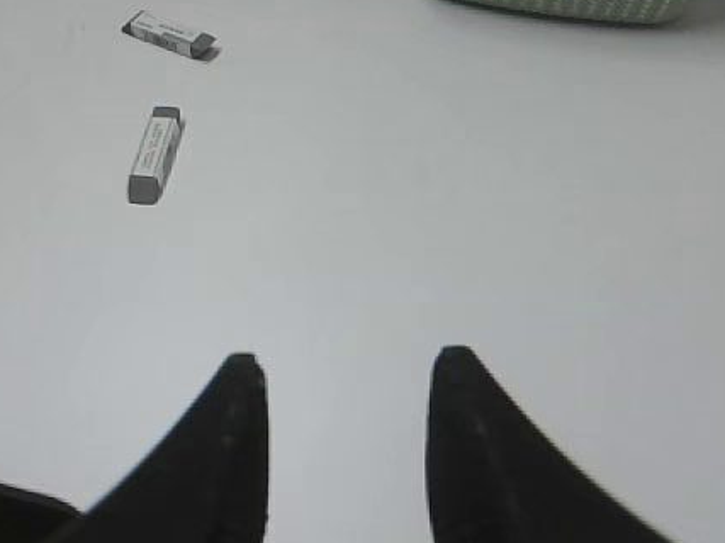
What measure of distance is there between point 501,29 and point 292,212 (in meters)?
0.189

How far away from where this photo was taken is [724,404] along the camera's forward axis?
1.174 feet

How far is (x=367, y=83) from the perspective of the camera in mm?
480

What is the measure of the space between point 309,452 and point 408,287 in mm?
93

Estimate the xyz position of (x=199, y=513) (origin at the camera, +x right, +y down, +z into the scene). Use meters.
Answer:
(-0.015, 0.023, 0.079)

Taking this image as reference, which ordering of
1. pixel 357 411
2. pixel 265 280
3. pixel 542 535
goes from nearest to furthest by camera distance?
1. pixel 542 535
2. pixel 357 411
3. pixel 265 280

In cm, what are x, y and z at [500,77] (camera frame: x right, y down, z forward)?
(8.0, -11.3, 48.1)

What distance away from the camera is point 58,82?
1.590 feet

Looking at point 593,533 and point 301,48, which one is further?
point 301,48

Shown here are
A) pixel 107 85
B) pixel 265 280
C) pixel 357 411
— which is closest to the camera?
pixel 357 411

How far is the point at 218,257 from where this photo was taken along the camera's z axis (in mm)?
409

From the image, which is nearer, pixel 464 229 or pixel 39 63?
pixel 464 229

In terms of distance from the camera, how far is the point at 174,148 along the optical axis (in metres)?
0.448

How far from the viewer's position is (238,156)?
17.63 inches

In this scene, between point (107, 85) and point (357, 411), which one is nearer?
point (357, 411)

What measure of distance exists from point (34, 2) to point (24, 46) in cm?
4.2

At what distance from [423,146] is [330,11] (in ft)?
0.429

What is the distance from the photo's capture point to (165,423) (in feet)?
1.178

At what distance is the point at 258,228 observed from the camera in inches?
16.48

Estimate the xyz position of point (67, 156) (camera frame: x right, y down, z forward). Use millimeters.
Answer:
(-160, -62, 450)

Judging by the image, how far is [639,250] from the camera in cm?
40.6

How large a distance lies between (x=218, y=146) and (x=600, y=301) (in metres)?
0.216

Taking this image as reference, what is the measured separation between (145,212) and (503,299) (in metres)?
0.186
